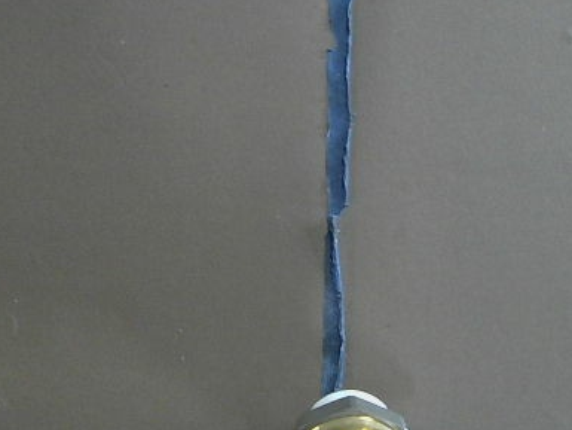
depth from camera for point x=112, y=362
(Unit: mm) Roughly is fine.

241

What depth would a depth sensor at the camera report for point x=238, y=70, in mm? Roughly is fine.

239

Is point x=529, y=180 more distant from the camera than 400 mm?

No.

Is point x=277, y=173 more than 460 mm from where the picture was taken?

No.

